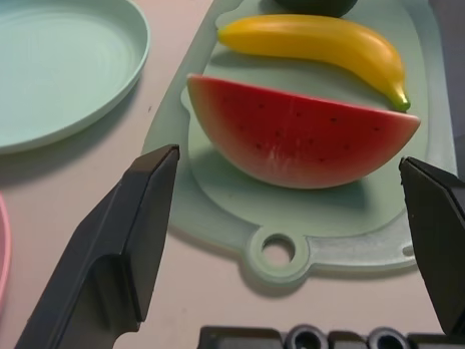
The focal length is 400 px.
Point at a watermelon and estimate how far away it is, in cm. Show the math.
Pixel: (300, 141)
Edges: (199, 122), (389, 159)
Size in the image = √((389 - 199)² + (159 - 122)²) = 194 px
True size ≈ 11.2 cm
Distance from the camera = focal length × true size / size in the image = 400 × 11.2 / 194 = 23.1 cm
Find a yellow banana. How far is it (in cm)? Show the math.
Pixel: (333, 41)
Edges: (243, 18), (404, 76)
Size in the image = √((404 - 243)² + (76 - 18)²) = 171 px
True size ≈ 14.0 cm
Distance from the camera = focal length × true size / size in the image = 400 × 14.0 / 171 = 32.7 cm
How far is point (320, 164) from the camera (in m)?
0.233
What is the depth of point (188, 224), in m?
0.243
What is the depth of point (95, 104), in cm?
30.8
